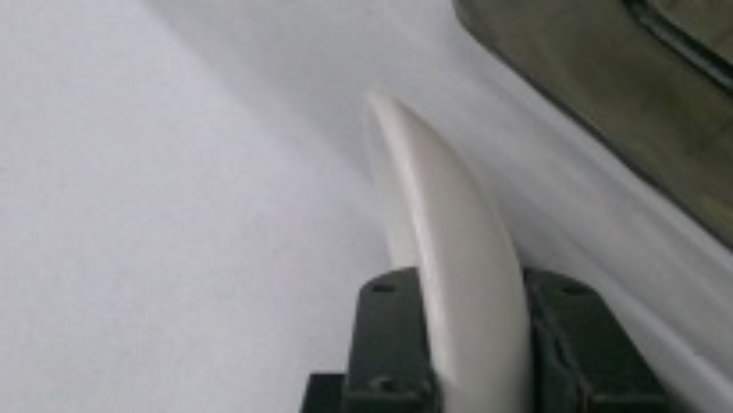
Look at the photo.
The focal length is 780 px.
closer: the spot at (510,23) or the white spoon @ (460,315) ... white spoon @ (460,315)
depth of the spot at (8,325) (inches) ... 5
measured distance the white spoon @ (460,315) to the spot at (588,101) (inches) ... 2
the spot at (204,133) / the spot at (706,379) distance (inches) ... 4
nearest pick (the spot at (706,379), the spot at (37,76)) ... spot at (706,379)
